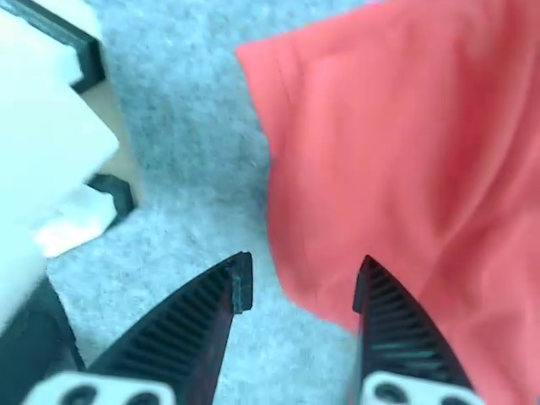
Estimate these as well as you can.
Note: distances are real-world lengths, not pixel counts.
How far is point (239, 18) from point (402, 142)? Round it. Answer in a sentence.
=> The vector from point (239, 18) to point (402, 142) has a length of 7 cm.
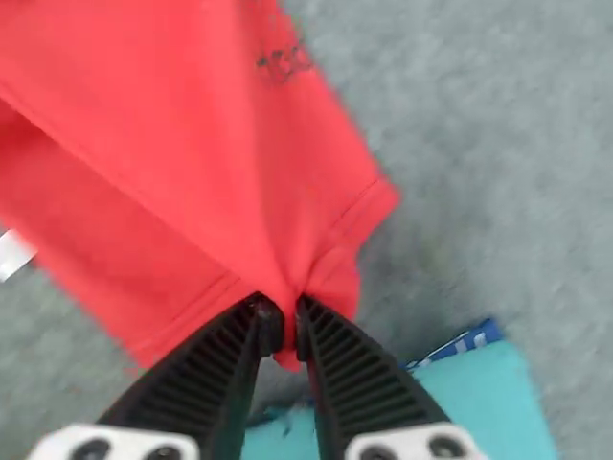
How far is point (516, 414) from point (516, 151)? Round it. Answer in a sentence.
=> The vector from point (516, 414) to point (516, 151) has a length of 15 cm.
